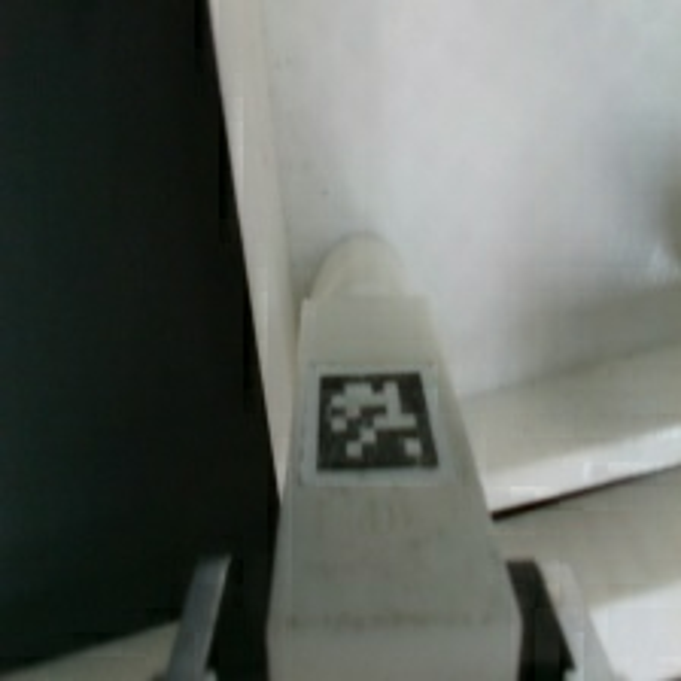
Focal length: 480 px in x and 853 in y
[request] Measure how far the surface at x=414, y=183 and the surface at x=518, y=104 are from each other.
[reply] 3.0 cm
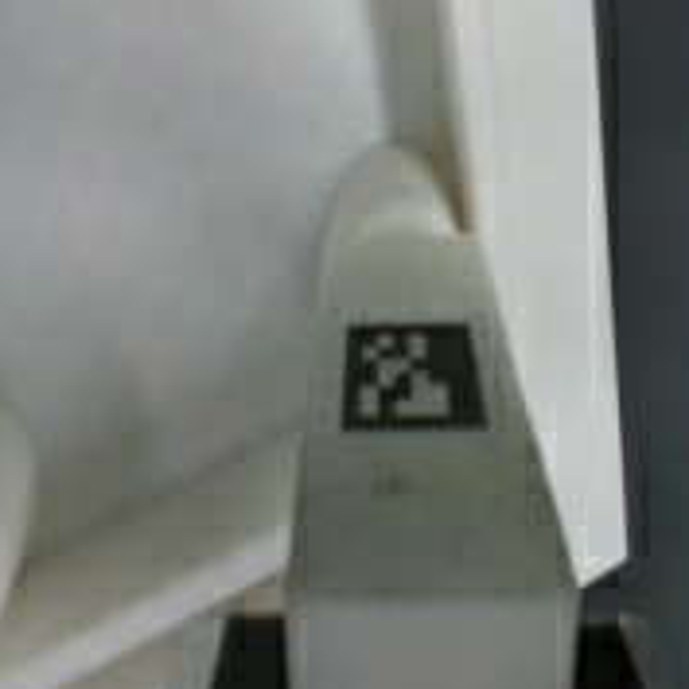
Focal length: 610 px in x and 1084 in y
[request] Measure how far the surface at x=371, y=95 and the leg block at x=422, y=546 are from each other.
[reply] 9.3 cm
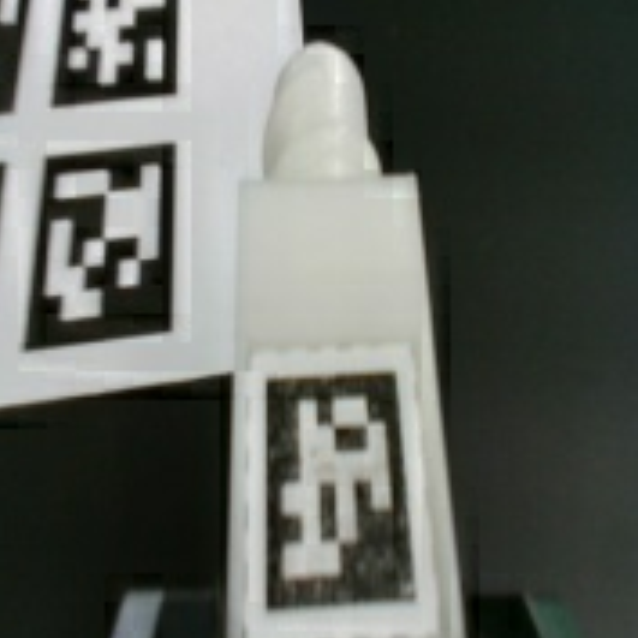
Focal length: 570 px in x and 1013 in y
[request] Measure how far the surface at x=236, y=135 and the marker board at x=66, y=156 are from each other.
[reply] 6.2 cm
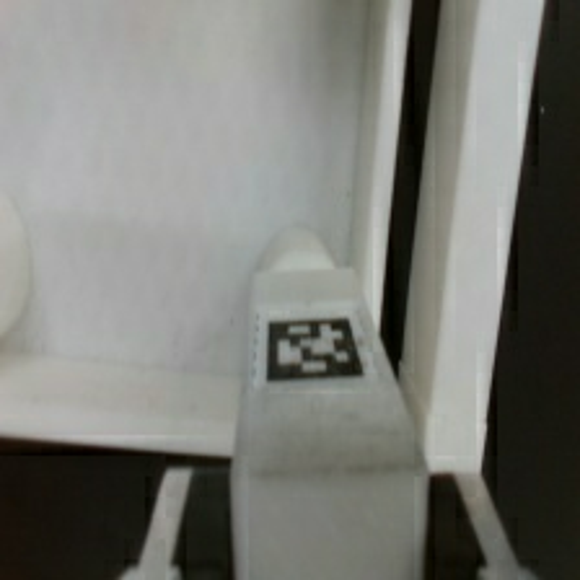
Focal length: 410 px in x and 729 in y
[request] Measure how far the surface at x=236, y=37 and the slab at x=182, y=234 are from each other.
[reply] 4.4 cm
